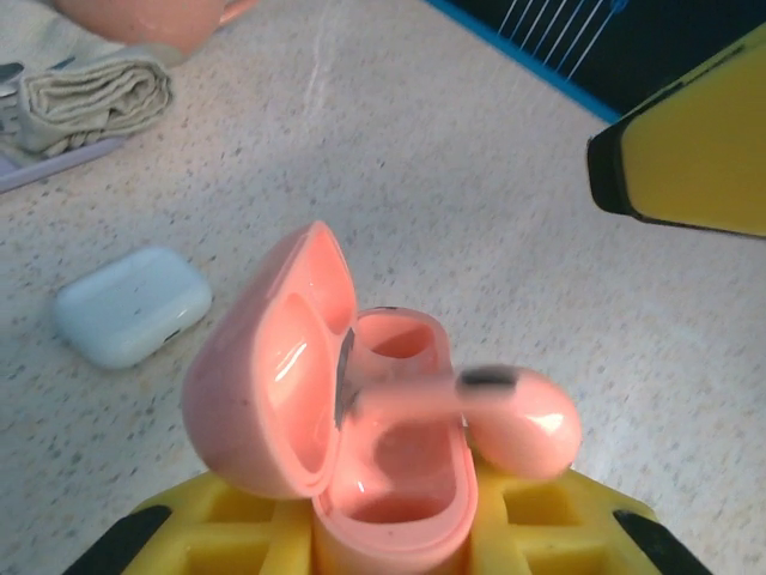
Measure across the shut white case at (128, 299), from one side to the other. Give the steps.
Real span ≈ 4.4 cm
Opposite edges: (110, 263), (155, 350)
Apparent span = √((155 - 110)² + (350 - 263)²) = 98 px
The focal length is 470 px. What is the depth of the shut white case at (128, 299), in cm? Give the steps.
Depth = focal length × real span / apparent span = 470 × 4.4 / 98 = 21.1 cm
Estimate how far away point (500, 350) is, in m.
0.272
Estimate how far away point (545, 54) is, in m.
0.587
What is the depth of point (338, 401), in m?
0.071
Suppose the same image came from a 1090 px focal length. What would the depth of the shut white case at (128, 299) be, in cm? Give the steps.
Depth = focal length × real span / apparent span = 1090 × 4.4 / 98 = 48.9 cm
